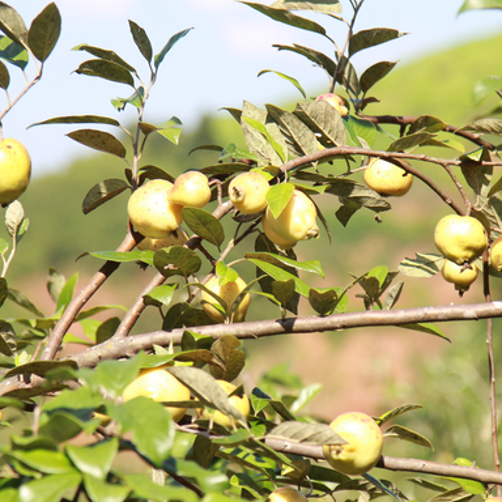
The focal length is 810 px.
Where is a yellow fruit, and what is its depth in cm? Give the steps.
Location: (158, 390)
Edge pixels: (132, 381), (190, 399)
Span in the image = √((190 - 132)² + (399 - 381)²) = 61 px
Actual span ≈ 4.3 cm
Distance from the camera = focal length · actual span / span in the image = 810 · 4.3 / 61 = 57.1 cm
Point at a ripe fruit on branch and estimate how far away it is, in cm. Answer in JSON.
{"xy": [0, 169], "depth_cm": 61.9}
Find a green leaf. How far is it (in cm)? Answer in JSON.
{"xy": [501, 5], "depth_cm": 47.2}
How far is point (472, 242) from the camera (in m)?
0.655
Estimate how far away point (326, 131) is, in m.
0.695
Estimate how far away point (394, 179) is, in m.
0.736
